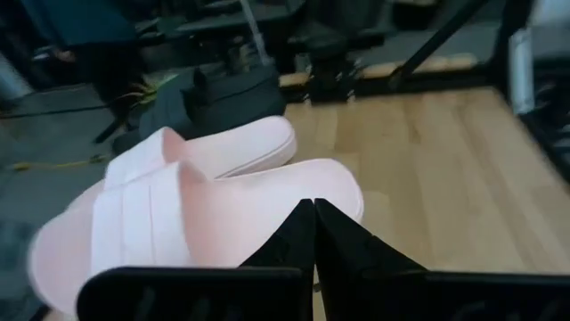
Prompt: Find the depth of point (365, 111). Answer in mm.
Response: 667 mm

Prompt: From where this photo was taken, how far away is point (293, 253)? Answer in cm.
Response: 6.5 cm

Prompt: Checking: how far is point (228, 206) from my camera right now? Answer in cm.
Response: 24.2 cm

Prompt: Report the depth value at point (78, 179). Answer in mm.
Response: 2196 mm

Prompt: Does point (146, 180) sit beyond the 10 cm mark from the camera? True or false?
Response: true

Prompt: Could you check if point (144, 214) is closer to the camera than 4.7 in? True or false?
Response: false

